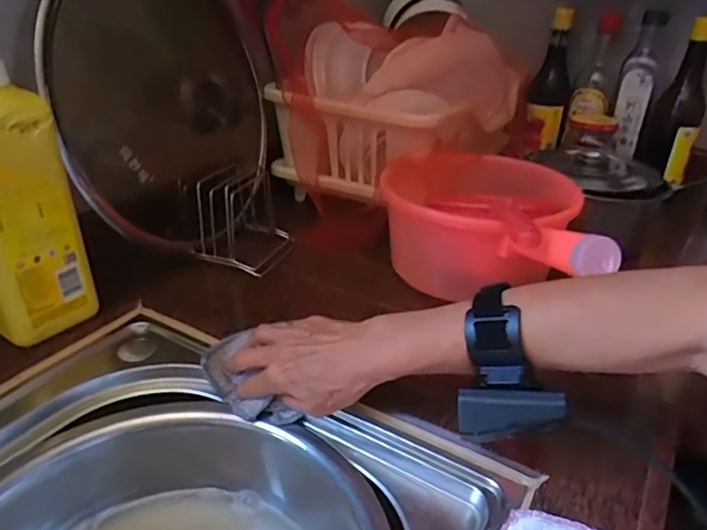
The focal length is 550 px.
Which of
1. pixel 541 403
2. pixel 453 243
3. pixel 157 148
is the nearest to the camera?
pixel 541 403

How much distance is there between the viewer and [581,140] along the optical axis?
33.05 inches

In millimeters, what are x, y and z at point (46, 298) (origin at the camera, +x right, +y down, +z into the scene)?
(-278, 30, 494)

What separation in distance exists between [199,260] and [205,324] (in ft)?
0.30

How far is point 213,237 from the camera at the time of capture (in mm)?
640

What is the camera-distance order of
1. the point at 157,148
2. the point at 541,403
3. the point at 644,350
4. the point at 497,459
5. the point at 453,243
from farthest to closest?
the point at 157,148
the point at 453,243
the point at 497,459
the point at 541,403
the point at 644,350

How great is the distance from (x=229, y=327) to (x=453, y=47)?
0.50 metres

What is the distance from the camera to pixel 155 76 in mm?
678

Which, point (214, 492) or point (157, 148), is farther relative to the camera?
point (157, 148)

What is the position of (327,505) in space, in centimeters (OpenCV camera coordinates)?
(-2.1, 19.9, 44.9)

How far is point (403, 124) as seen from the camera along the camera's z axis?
0.68 meters

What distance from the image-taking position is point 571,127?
0.83 meters

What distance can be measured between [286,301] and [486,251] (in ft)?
0.73

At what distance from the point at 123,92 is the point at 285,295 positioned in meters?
0.33

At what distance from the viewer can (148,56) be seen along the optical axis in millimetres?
663

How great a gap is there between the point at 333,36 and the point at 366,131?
0.19m

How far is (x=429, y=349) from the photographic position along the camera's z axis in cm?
37.5

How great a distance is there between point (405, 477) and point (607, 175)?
1.563 feet

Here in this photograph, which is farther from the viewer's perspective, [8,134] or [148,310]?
[148,310]

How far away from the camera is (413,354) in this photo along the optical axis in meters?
0.38

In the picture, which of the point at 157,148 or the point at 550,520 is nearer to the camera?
the point at 550,520

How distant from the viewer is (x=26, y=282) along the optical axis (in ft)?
1.56

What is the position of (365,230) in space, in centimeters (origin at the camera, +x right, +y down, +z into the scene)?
(1.7, -4.6, 73.4)
